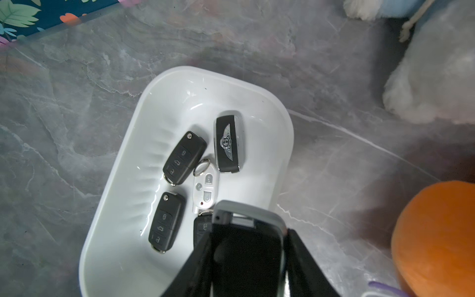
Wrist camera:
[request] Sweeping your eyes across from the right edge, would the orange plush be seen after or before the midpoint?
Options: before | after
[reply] before
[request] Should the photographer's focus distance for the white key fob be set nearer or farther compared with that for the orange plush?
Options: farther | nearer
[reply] farther
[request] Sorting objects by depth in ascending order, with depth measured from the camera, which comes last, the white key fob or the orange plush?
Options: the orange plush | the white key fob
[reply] the white key fob
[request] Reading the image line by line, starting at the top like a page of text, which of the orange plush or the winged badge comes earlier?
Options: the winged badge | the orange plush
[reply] the winged badge
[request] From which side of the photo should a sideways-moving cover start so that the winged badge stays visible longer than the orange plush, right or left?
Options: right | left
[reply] right
